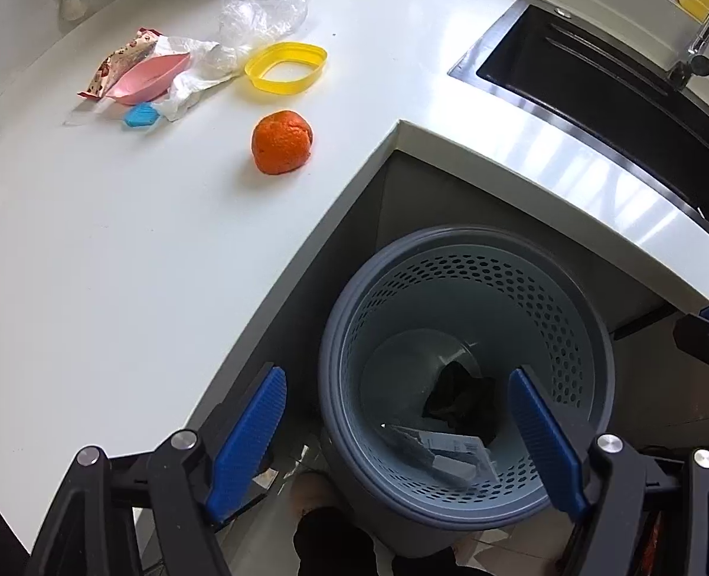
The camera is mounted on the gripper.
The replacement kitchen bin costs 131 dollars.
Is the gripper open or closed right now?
The gripper is open.
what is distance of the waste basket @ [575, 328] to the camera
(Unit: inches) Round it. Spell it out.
Twelve inches
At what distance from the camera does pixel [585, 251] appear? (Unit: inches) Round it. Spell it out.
Twelve inches
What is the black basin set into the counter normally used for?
Washing dishes and hands
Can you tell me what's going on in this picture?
Two gripper fingers with blue pads reach over a grey bin beside a white counter that holds an orange fruit, a yellow ring-like object and some crumpled wrappers, with a black sink nearby.
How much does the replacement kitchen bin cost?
131 dollars
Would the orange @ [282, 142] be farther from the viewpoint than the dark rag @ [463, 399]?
Nope
